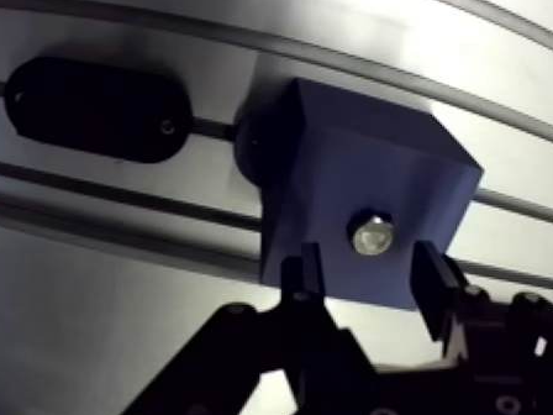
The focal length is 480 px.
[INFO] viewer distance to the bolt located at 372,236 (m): 0.185
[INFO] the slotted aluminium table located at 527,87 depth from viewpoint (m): 0.229
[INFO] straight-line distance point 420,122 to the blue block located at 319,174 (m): 0.067
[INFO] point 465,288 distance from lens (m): 0.136
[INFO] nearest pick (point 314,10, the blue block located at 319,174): blue block located at 319,174
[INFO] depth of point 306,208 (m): 0.184
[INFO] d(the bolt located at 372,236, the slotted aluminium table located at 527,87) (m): 0.135
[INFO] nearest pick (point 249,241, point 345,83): point 345,83
